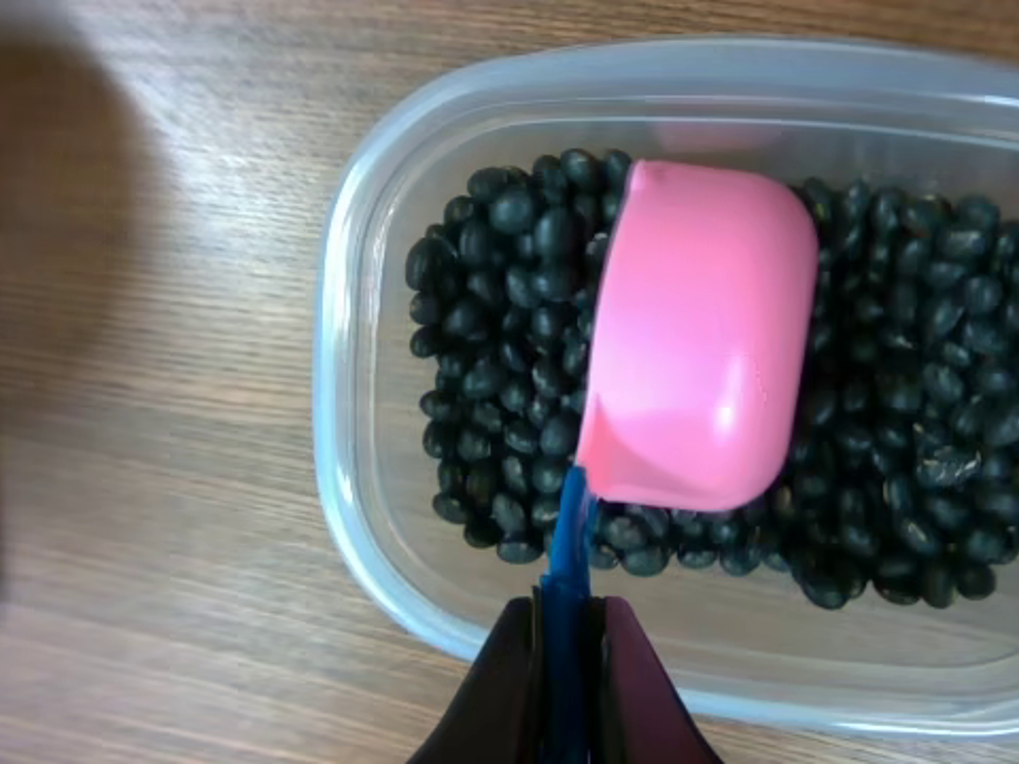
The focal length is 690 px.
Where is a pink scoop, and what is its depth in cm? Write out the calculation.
Position in the image: (712, 262)
Endpoints: (674, 505), (724, 171)
Apparent size = √((724 − 674)² + (505 − 171)²) = 338 px
Actual size ≈ 6.7 cm
Distance from the camera = focal length × actual size / apparent size = 690 × 6.7 / 338 = 13.7 cm
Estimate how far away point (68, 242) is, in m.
0.218
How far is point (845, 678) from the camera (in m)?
0.203
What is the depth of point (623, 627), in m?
0.081
